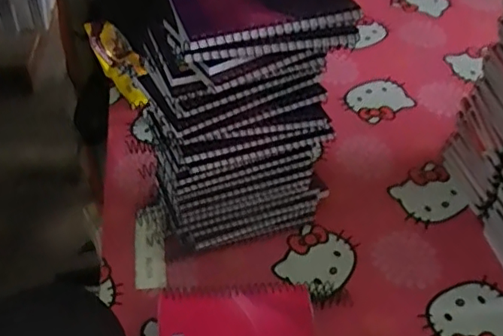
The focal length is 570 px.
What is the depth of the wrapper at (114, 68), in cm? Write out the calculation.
Opposite edges: (84, 23), (147, 102)
Real size ≈ 13.7 cm
Size in the image = √((147 − 84)² + (102 − 23)²) = 101 px
Distance from the camera = focal length × real size / size in the image = 570 × 13.7 / 101 = 77.3 cm
